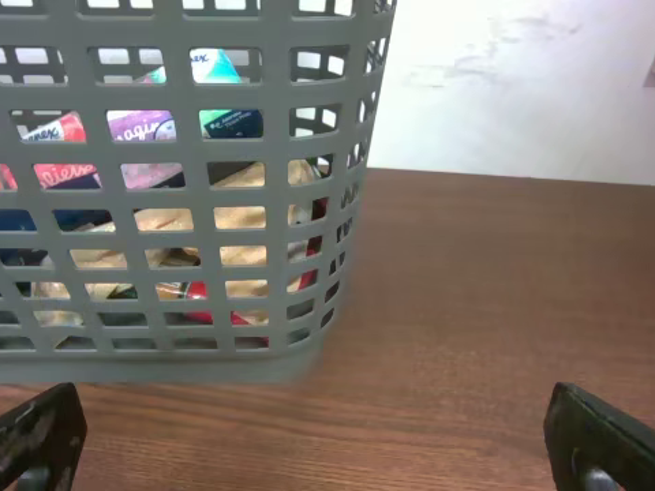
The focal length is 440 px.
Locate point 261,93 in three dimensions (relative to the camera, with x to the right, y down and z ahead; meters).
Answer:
(-0.025, -0.058, 0.168)

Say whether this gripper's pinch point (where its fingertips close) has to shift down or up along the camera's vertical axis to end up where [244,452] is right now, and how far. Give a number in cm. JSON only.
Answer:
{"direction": "down", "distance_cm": 8.8}

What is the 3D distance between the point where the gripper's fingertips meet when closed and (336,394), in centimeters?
21.3

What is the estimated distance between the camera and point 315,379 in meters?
0.308

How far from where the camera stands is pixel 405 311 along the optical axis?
1.215 feet

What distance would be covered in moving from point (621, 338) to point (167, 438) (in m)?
0.343

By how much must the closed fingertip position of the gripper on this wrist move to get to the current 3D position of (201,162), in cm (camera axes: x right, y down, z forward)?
(-5.1, -6.9, 9.0)

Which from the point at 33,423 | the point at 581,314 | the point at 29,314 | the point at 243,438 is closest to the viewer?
the point at 33,423

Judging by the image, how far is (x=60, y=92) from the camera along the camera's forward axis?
0.161 meters

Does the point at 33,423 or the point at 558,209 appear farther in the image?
the point at 558,209

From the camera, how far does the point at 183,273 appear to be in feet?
0.740

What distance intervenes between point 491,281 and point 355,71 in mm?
290

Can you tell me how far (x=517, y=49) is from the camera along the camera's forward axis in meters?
0.524

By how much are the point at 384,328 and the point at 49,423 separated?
0.954ft

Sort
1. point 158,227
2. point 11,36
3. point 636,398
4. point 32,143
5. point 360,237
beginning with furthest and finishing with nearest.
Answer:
point 360,237 → point 636,398 → point 158,227 → point 32,143 → point 11,36

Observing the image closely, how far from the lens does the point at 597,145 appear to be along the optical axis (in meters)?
0.578

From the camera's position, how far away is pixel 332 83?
17.4 centimetres

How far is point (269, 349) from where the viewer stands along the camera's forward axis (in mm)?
271

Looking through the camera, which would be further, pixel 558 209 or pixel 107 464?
pixel 558 209

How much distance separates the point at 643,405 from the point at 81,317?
1.192ft

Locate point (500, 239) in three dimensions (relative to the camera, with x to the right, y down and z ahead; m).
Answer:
(0.182, -0.006, 0.469)

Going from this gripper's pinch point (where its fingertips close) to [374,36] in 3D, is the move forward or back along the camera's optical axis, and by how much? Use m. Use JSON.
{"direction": "forward", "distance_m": 0.076}

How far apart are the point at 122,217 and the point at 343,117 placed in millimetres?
109

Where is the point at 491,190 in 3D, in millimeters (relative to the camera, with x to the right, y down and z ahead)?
(210, -70, 568)

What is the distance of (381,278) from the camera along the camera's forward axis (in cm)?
40.5

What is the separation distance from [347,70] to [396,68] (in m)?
0.412

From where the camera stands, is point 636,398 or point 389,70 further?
point 389,70
